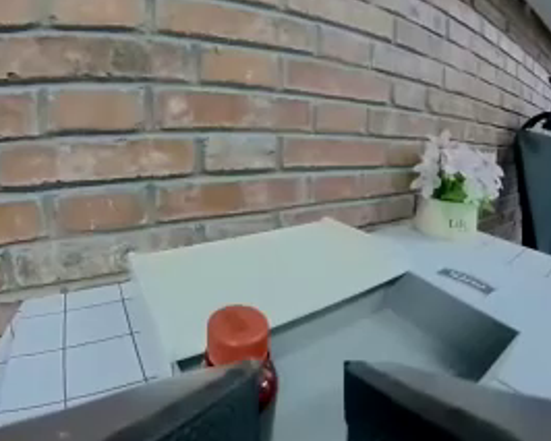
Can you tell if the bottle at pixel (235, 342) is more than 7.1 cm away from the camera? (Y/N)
Y
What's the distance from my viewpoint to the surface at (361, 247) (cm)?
32.5 cm
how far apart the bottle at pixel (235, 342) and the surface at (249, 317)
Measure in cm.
1.7 cm
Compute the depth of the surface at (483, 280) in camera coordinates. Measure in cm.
40.8 cm
